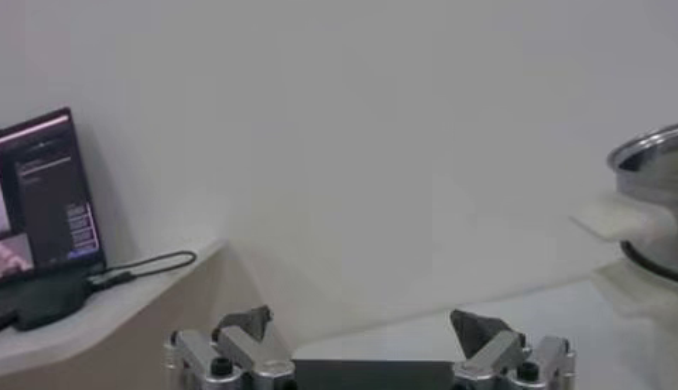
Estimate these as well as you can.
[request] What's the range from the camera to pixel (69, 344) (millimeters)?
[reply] Roughly 411 mm.
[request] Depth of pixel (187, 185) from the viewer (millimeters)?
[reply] Estimated at 720 mm.
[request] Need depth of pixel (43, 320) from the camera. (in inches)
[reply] Pixel (43, 320) sits about 18.8 in away.
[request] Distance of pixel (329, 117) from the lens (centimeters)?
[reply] It's about 67.5 cm away.
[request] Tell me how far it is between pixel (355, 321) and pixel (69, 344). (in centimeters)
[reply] I get 40.8 cm.
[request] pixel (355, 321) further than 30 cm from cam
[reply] yes
